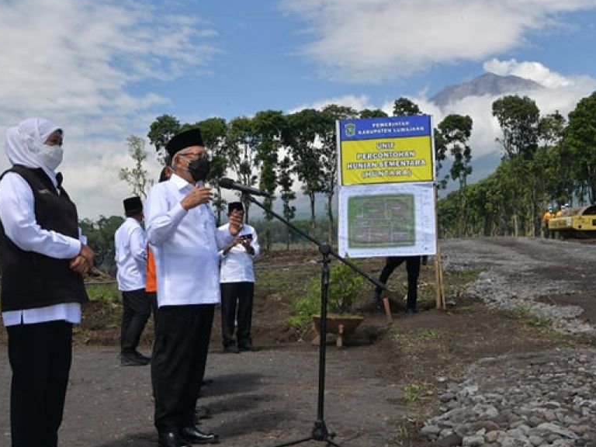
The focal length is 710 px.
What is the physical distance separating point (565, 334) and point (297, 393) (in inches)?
141

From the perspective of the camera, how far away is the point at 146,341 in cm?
1025

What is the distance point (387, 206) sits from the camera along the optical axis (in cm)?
1116

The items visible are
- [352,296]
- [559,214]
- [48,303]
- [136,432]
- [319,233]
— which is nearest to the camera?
[48,303]

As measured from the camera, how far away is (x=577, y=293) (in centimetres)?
1162

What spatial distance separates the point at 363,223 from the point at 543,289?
3975 millimetres

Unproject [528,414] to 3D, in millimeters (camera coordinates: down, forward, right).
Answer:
(1249, 4651, 1500)

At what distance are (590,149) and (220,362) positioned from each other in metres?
39.3

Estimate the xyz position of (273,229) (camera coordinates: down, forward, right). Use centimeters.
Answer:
(37, 4388, -152)

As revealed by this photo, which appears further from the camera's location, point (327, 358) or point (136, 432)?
point (327, 358)

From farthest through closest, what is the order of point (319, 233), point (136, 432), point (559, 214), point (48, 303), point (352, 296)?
point (319, 233)
point (559, 214)
point (352, 296)
point (136, 432)
point (48, 303)

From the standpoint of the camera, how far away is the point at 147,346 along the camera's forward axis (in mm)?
9853

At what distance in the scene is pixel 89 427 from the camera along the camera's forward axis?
515 cm

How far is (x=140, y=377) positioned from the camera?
723 cm

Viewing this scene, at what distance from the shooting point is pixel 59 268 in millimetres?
3791

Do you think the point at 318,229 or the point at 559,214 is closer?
the point at 559,214

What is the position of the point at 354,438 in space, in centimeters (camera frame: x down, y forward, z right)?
(139, 454, 36)

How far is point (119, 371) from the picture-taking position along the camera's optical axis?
7.65 meters

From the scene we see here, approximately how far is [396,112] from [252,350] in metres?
38.3

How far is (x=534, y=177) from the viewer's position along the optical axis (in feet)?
172

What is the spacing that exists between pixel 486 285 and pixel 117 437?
1058 centimetres

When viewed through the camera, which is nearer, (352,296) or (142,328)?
(142,328)

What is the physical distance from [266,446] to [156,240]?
1463 mm
